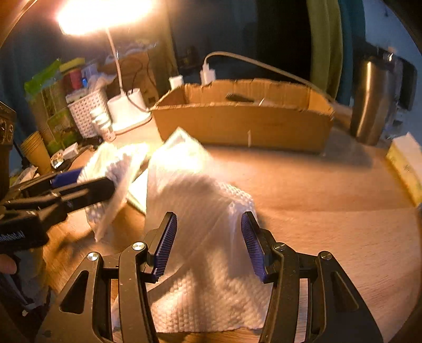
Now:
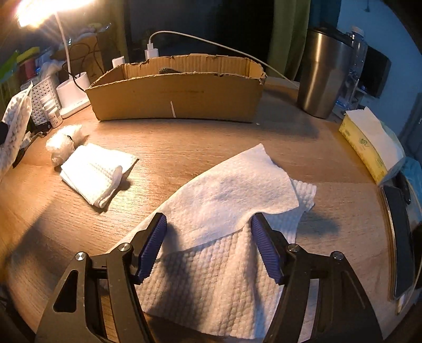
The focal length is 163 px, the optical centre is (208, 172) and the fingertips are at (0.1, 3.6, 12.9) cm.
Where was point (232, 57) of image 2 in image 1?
[294, 84]
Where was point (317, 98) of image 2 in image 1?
[369, 126]
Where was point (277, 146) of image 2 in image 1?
[342, 178]
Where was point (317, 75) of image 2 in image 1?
[368, 104]
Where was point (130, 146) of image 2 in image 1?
[207, 173]
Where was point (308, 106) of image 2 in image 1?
[360, 134]
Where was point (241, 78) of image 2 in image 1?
[315, 114]
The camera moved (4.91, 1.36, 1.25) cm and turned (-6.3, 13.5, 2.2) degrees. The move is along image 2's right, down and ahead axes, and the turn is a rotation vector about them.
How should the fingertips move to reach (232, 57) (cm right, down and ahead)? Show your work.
Match in image 1: (294, 84)
Lens distortion: too large to triangulate
Depth by eye ≈ 23.4 cm
Right of the camera ≈ 4.3 cm
Down from the camera ≈ -20.6 cm
Offset = (right, down, depth) − fingertips = (4.3, -20.6, 23.4) − (0.1, 3.6, 12.9) = (4.2, -24.2, 10.5) cm
Is that point where the fingertips would close? no
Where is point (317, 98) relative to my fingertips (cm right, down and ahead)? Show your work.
Match in image 1: (369, 126)
Lens distortion: too large to triangulate
Depth by eye ≈ 21.1 cm
Right of the camera ≈ 18.7 cm
Down from the camera ≈ -12.8 cm
Offset = (right, down, depth) − fingertips = (18.7, -12.8, 21.1) − (0.1, 3.6, 12.9) = (18.6, -16.4, 8.2) cm
Is that point where the fingertips would close? no
